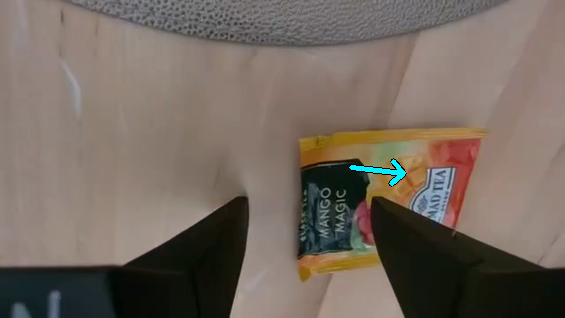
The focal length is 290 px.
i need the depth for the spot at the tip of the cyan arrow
112 mm
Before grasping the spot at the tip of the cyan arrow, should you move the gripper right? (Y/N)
Y
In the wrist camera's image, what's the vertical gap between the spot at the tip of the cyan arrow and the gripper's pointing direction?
up by 13 mm
